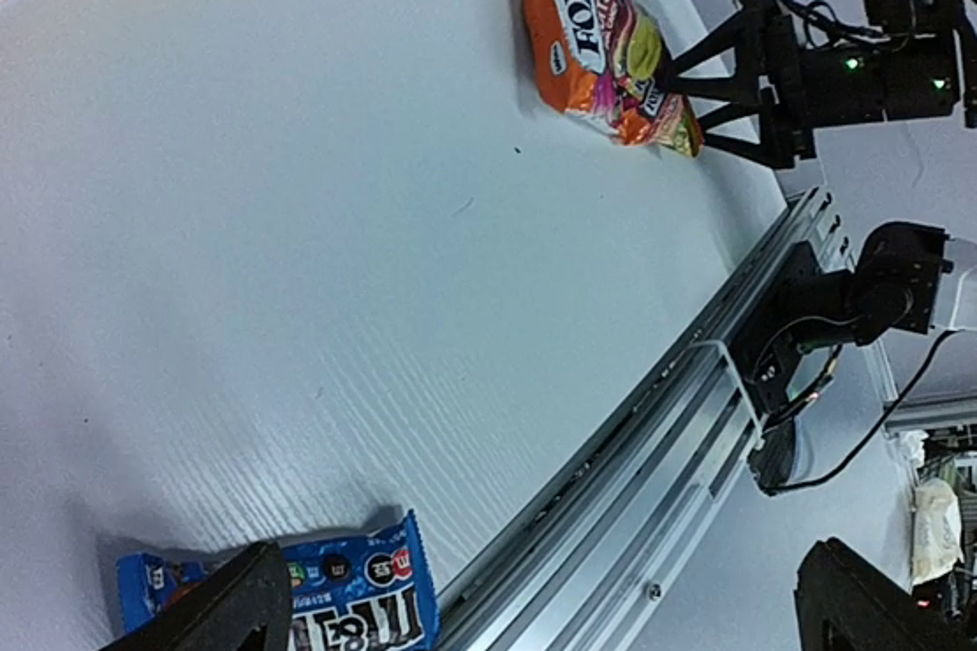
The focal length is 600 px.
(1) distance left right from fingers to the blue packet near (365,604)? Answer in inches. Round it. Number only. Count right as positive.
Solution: -3
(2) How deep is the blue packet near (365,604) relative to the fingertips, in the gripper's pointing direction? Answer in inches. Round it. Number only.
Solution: 3
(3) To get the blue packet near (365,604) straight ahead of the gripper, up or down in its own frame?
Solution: down
